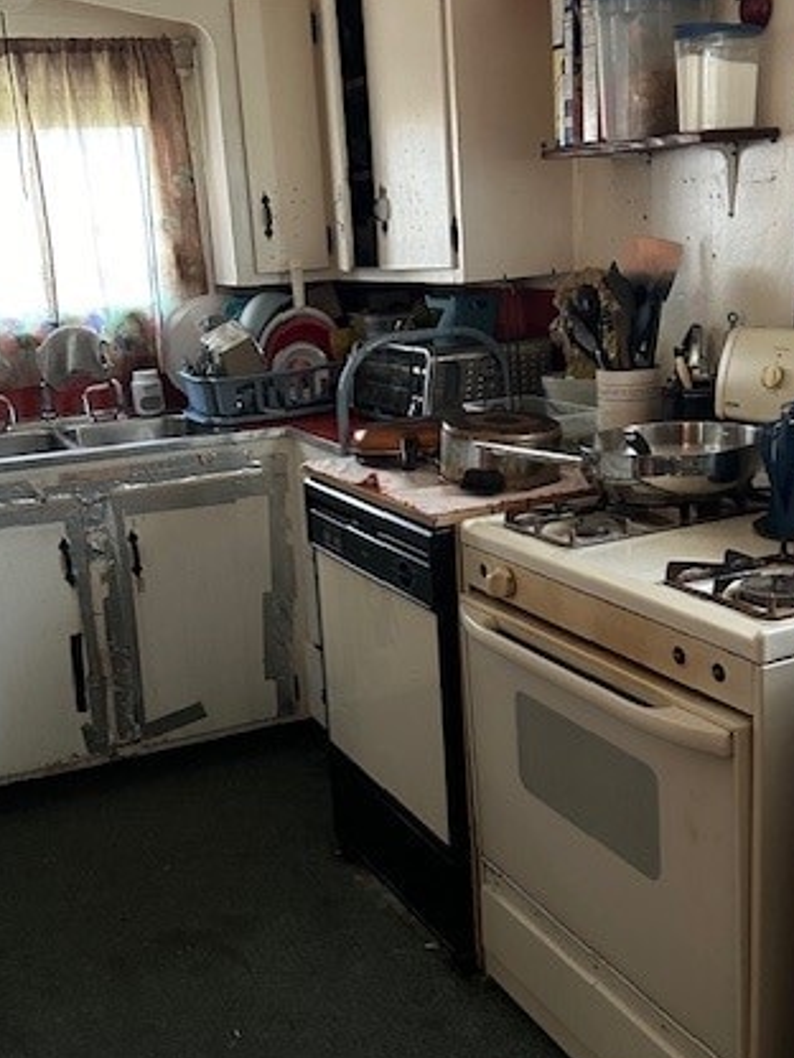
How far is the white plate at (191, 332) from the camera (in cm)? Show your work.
Edge pixels: (219, 294), (166, 375)
Physical size ≈ 29.3 cm
Apparent size = √((219 - 166)² + (375 - 294)²) = 97 px
Focal length ≈ 1230 px
Depth = focal length · physical size / apparent size = 1230 · 29.3 / 97 = 371.5 cm
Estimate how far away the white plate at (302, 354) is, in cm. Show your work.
Edge pixels: (269, 361), (328, 357)
Physical size ≈ 16.5 cm
Apparent size = √((328 - 269)² + (361 - 357)²) = 59 px
Depth = focal length · physical size / apparent size = 1230 · 16.5 / 59 = 344.0 cm
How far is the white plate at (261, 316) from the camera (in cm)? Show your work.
Edge pixels: (282, 290), (247, 332)
Physical size ≈ 15.9 cm
Apparent size = √((282 - 247)² + (332 - 290)²) = 55 px
Depth = focal length · physical size / apparent size = 1230 · 15.9 / 55 = 355.6 cm
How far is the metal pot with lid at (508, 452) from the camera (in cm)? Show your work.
Edge pixels: (439, 456), (578, 456)
Physical size ≈ 26.7 cm
Apparent size = 578 - 439 = 139 px
Depth = focal length · physical size / apparent size = 1230 · 26.7 / 139 = 236.3 cm
